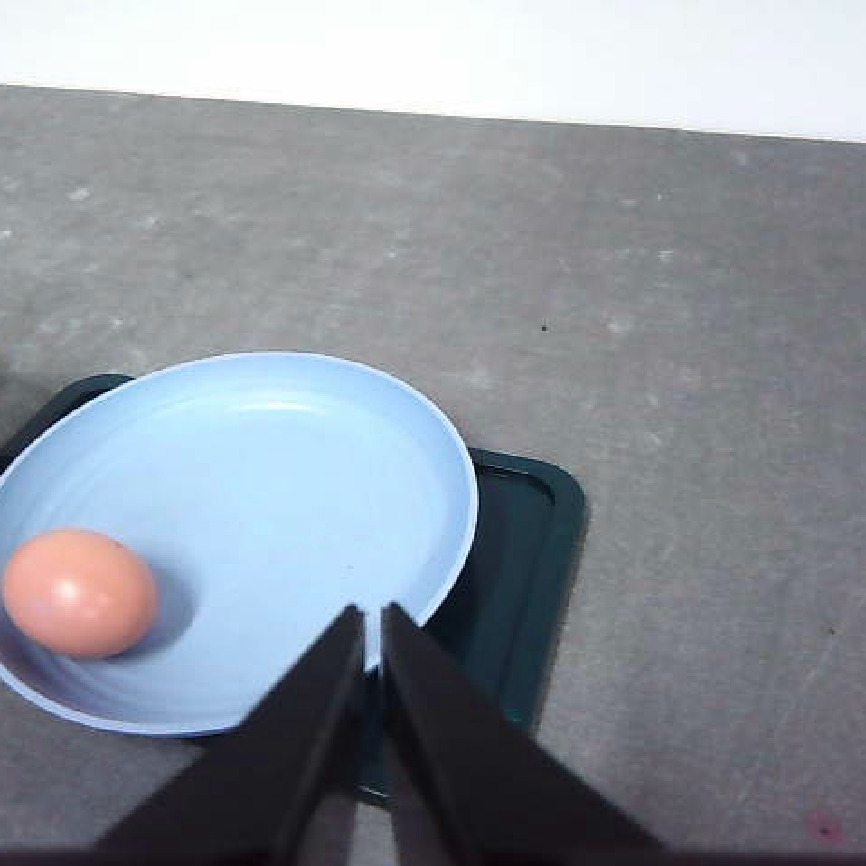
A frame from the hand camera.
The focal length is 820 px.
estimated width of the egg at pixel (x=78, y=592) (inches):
2
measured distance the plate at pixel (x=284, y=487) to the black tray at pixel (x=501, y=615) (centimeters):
11
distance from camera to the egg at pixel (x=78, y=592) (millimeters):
279
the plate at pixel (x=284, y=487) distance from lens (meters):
0.36
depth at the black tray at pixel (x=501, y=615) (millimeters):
311
